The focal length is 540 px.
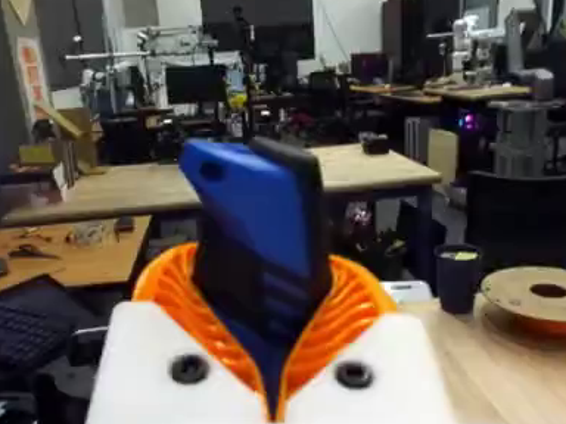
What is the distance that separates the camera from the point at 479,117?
15.141ft

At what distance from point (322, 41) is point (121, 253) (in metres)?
5.221

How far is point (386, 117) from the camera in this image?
220.36 inches

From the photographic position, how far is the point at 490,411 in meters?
0.675

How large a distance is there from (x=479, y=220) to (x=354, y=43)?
4870mm

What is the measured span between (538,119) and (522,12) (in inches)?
54.90

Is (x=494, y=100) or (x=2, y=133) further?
(x=494, y=100)

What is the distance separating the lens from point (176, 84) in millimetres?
5294

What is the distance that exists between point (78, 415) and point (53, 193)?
2.618 meters

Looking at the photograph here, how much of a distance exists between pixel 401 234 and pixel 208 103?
9.319 feet

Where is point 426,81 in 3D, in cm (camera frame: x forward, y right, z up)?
(594.3, 155.0, 141.5)

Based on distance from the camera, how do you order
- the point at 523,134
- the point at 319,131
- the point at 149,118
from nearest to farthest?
the point at 523,134 → the point at 149,118 → the point at 319,131

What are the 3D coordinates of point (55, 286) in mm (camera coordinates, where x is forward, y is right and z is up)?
(1207, -521, -170)

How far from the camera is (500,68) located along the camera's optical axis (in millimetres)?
5031

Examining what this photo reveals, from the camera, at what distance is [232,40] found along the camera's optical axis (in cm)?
603.6

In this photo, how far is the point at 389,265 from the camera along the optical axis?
3.069m

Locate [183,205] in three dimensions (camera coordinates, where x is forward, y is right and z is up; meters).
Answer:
(2.505, -0.467, 0.031)

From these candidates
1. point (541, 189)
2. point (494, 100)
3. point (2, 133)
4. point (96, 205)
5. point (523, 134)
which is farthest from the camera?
point (494, 100)

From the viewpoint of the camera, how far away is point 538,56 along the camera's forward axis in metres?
4.572

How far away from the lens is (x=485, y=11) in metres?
5.697

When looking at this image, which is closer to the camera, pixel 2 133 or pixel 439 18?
pixel 2 133

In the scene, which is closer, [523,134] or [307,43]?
[523,134]

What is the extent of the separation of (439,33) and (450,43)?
0.179 meters
